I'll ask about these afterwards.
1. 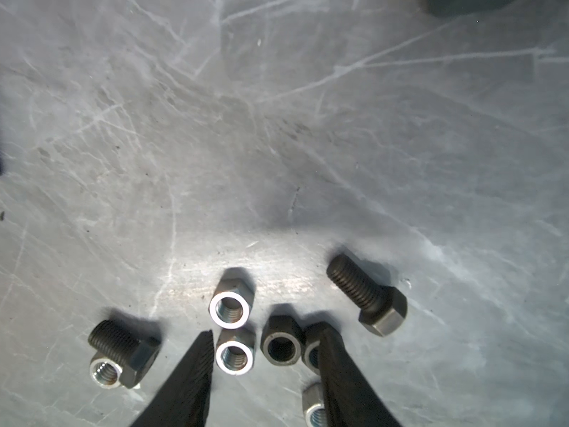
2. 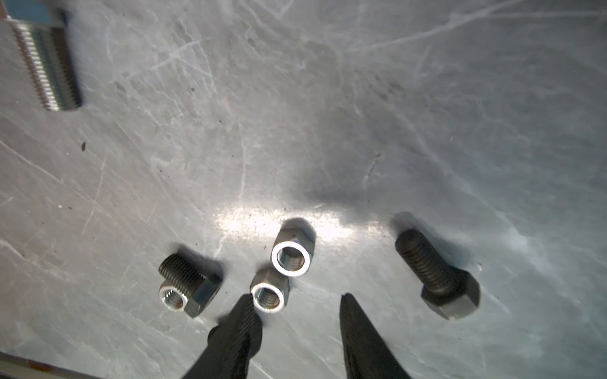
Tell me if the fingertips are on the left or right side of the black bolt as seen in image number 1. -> right
